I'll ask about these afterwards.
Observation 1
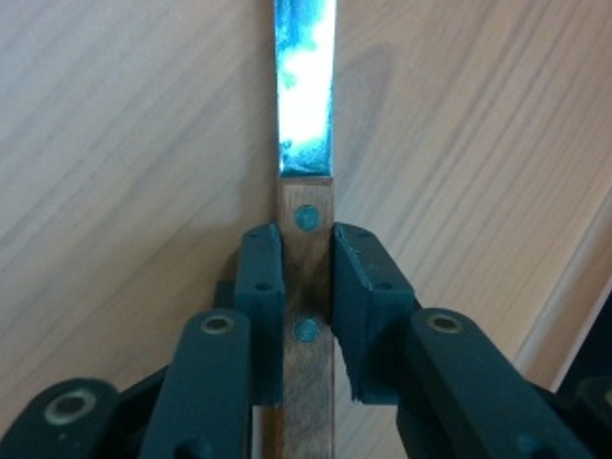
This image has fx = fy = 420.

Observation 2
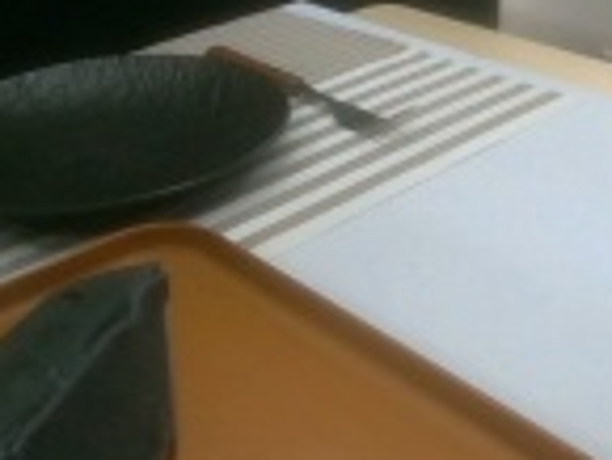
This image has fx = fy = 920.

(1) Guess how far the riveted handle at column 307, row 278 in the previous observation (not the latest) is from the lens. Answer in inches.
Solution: about 3.7 inches
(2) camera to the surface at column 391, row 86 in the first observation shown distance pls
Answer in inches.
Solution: about 5.3 inches
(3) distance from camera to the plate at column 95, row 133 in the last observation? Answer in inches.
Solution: about 22.3 inches
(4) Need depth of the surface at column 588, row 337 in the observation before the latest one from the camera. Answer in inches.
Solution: about 7.6 inches
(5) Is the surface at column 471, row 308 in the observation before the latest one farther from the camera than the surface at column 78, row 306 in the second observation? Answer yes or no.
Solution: yes
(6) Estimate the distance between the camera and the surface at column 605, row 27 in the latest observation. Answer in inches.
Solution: about 50.3 inches
